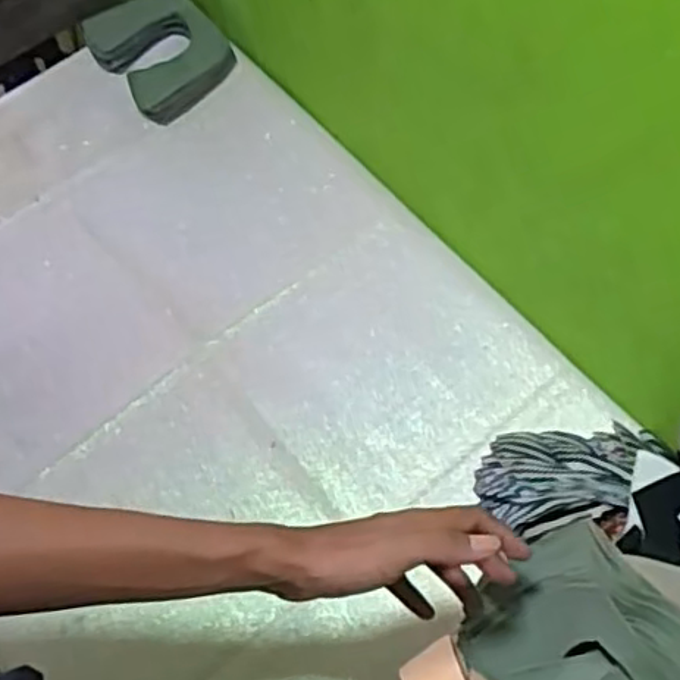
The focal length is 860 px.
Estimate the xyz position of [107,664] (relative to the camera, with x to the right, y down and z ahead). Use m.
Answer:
(-0.205, 0.286, 0.741)

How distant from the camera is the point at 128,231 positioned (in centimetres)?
94.1

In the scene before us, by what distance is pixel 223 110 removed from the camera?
1018 millimetres

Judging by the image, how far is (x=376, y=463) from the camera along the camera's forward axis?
82.3 cm

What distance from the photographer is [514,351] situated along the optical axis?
876 mm

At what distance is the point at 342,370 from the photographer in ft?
2.85

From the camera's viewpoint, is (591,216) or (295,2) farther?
(295,2)

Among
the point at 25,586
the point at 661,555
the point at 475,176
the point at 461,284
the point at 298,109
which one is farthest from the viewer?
the point at 298,109

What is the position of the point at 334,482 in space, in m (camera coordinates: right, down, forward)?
(-0.006, 0.136, 0.814)

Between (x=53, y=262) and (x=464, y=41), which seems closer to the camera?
(x=464, y=41)

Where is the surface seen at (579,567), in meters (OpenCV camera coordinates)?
(0.169, 0.160, 0.603)

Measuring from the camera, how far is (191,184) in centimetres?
97.4

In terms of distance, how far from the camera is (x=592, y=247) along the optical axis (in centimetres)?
74.0

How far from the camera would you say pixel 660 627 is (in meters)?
0.58

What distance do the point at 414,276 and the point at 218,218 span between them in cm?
22.7

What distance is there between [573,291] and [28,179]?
0.61 meters

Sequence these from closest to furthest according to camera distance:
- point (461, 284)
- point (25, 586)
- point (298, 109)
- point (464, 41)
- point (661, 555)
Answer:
point (25, 586) < point (661, 555) < point (464, 41) < point (461, 284) < point (298, 109)

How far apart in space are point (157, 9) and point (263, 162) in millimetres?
229

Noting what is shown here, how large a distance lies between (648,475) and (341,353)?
0.32 metres

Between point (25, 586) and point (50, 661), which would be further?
point (50, 661)

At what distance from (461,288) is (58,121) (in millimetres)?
504

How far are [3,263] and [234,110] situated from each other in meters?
0.32

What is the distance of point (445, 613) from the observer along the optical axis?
73.8 cm
